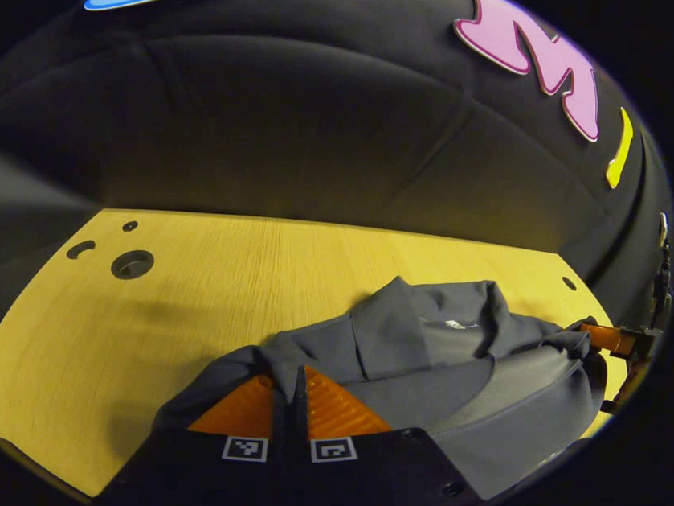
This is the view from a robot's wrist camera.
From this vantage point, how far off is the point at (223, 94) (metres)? 0.183 metres.
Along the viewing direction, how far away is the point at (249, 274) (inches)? 9.7 inches.
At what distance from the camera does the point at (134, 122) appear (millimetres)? 176 millimetres.
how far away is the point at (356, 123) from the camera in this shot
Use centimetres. 23.5 centimetres.
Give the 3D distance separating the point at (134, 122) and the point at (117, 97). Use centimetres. 4.3 centimetres.
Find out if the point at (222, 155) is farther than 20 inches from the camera Nope.
